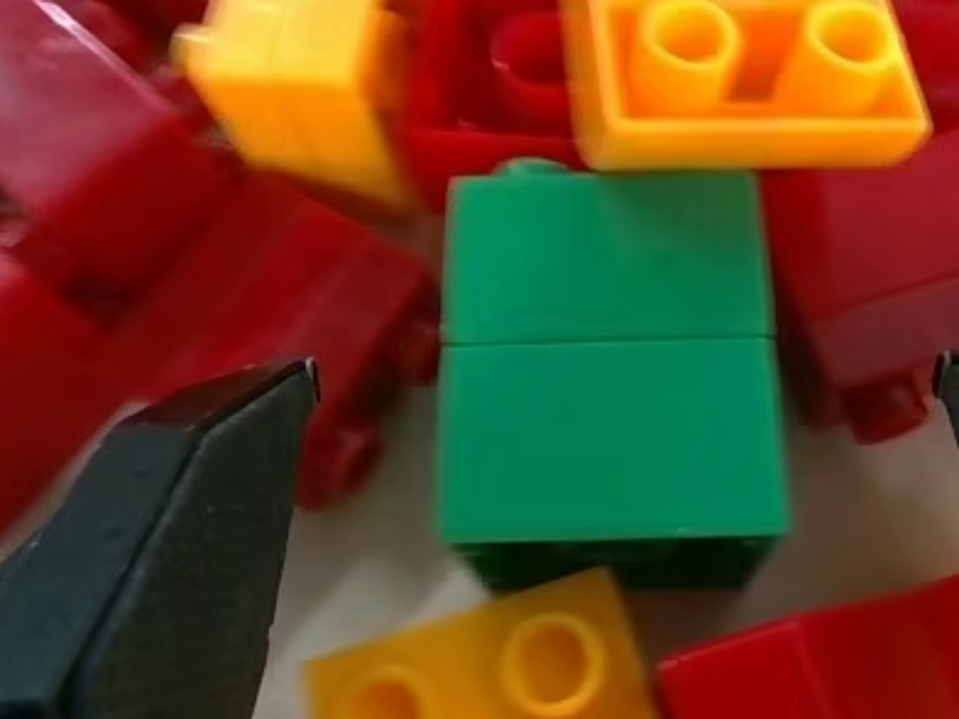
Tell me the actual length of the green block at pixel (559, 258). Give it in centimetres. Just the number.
3.3
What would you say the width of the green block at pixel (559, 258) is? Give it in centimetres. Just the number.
1.8
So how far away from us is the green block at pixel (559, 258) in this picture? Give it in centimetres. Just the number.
9.9
